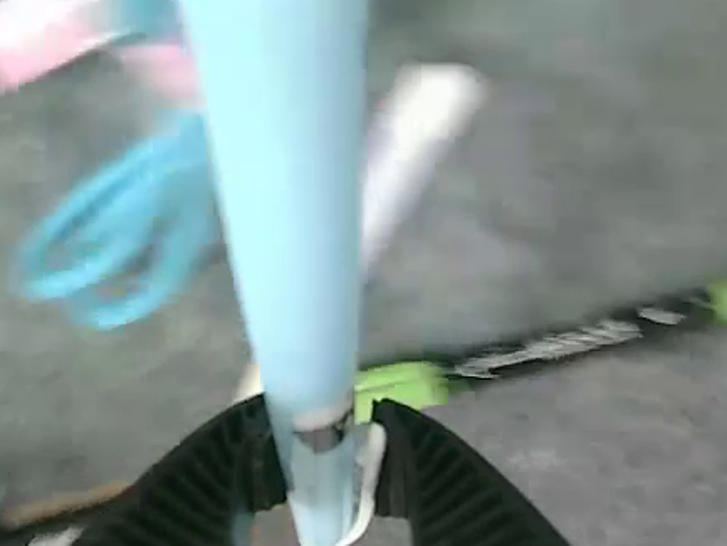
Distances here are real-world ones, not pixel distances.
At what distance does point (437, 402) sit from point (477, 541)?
0.11 meters

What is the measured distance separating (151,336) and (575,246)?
116 mm

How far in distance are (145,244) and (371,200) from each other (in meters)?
0.06

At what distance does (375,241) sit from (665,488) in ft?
0.39

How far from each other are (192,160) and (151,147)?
0.01 meters

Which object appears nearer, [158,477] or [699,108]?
[158,477]

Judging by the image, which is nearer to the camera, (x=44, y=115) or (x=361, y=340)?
(x=44, y=115)

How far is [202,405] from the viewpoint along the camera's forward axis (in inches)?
8.72

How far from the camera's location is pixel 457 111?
17.2cm

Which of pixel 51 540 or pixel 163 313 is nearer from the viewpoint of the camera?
pixel 163 313

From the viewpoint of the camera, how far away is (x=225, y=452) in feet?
0.36

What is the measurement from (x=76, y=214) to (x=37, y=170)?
0.044 ft

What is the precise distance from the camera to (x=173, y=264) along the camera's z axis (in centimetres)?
19.9

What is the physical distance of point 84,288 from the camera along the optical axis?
20.5 cm

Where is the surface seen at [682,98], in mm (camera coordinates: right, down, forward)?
(72, -39, 170)

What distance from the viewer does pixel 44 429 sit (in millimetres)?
229

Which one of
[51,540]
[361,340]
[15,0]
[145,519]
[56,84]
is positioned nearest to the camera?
[145,519]

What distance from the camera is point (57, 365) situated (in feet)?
0.71

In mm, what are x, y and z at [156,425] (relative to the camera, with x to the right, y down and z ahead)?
(-61, 46, 226)

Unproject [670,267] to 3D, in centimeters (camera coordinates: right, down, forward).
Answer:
(7.8, -0.1, 19.0)

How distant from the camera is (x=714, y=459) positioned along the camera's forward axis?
0.22 m

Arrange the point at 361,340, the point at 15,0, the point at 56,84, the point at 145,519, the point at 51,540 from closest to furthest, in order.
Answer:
the point at 145,519 → the point at 15,0 → the point at 56,84 → the point at 361,340 → the point at 51,540

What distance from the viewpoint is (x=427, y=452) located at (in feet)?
0.38
